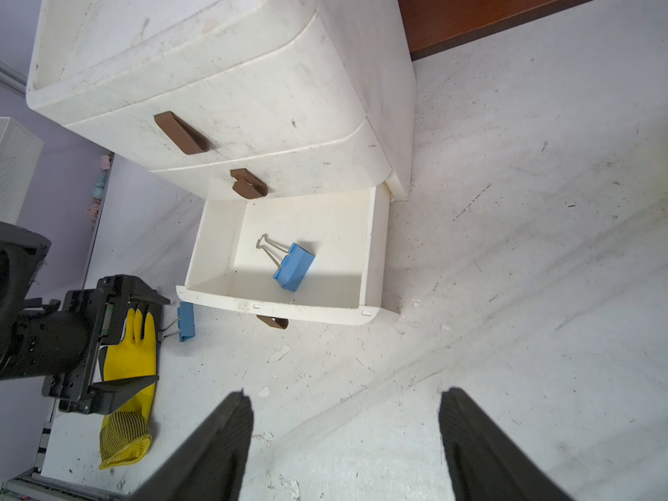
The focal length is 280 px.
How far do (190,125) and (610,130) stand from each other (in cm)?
38.4

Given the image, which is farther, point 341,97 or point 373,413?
point 373,413

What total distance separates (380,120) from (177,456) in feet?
0.744

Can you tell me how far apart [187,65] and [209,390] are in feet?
1.241

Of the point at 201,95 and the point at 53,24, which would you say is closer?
the point at 201,95

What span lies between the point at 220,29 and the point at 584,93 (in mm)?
356

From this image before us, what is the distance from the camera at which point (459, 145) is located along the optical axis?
12.95 inches

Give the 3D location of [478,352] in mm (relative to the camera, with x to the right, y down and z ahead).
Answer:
(140, 92, 269)

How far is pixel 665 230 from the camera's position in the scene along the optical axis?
231 millimetres

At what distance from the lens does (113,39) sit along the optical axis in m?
0.212

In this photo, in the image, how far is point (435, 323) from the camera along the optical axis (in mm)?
293

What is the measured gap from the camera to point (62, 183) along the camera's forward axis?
68.2 cm

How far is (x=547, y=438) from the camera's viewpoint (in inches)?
9.17

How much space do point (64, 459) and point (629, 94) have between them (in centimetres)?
91.6

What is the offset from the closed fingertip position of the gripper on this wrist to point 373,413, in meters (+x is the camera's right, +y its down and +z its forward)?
(0.039, 0.110, 0.201)

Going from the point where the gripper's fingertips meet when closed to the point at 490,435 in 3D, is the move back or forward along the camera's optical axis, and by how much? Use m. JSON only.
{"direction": "back", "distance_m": 0.027}

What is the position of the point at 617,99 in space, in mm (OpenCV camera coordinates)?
(285, -141, 270)

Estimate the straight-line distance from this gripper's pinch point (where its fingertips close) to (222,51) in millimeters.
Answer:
162

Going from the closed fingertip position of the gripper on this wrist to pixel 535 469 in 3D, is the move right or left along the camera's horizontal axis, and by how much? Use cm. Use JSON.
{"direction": "right", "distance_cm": 4.0}

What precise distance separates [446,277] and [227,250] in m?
0.308

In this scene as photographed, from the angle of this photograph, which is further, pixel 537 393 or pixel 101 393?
pixel 101 393

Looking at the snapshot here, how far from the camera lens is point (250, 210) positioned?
0.448 meters

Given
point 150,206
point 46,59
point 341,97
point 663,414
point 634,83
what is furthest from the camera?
point 150,206

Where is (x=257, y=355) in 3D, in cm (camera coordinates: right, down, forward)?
(-10.1, 12.9, 37.7)

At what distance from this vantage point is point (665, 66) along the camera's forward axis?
25.9cm

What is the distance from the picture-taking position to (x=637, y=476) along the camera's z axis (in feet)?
0.676

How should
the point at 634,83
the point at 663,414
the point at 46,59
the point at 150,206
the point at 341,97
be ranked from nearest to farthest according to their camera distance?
the point at 341,97
the point at 663,414
the point at 46,59
the point at 634,83
the point at 150,206
